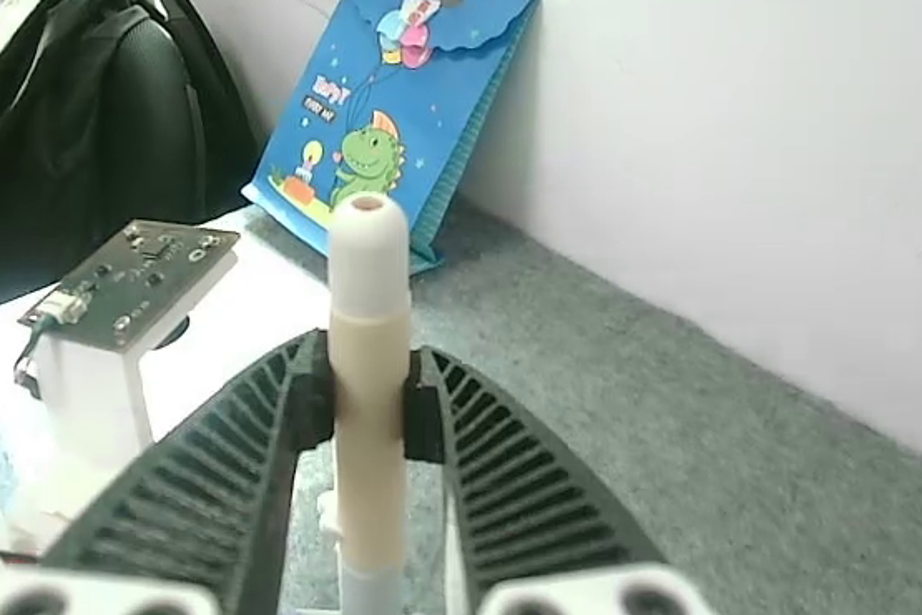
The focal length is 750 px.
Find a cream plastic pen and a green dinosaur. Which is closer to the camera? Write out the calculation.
Cream plastic pen: pixel (369, 230), depth ≈ 11.2 cm
Green dinosaur: pixel (372, 155), depth ≈ 67.7 cm
Comparison: 11.2 < 67.7
Answer: cream plastic pen
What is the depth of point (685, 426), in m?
0.49
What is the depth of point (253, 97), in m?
1.00
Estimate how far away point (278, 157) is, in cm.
75.9
